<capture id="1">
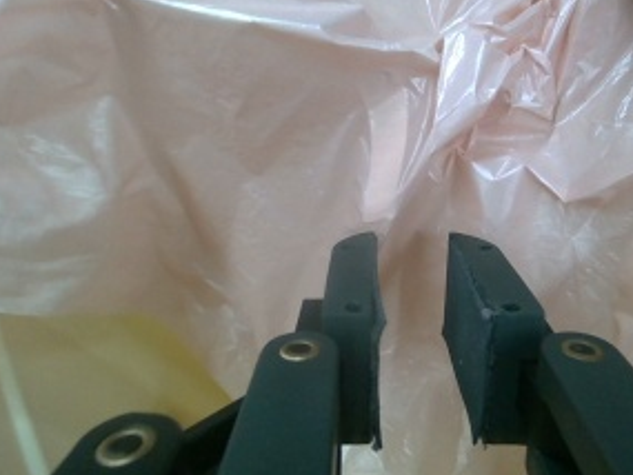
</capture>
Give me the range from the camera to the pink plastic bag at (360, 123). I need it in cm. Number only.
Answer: 16.2
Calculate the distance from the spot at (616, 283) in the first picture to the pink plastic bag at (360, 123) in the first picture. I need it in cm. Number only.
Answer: 9.7
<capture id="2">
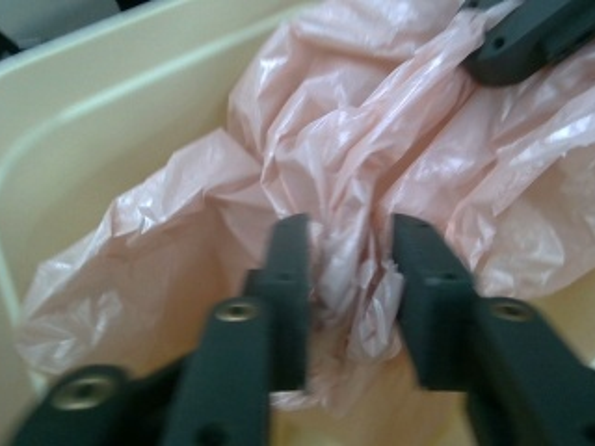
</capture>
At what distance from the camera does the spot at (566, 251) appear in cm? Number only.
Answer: 12.0
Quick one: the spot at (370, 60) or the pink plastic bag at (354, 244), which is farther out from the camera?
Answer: spot at (370, 60)
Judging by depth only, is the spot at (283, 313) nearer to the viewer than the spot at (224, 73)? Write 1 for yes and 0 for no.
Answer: 1
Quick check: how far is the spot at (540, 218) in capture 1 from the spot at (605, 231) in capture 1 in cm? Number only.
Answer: 2.0
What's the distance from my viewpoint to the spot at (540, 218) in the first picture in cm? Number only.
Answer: 14.8
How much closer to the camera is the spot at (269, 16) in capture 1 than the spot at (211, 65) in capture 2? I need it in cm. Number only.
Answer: 2.1
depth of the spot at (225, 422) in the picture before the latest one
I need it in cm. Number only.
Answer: 6.8
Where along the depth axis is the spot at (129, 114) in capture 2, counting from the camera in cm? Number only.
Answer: 15.2
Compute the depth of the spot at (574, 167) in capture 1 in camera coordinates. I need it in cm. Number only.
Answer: 14.4
